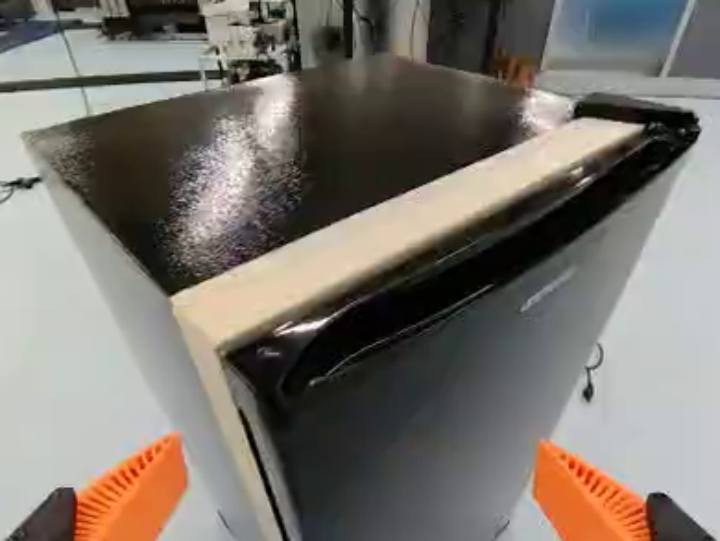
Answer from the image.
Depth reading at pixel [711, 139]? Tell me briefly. 278.6cm, roughly.
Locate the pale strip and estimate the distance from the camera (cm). [366, 226], 28.3cm
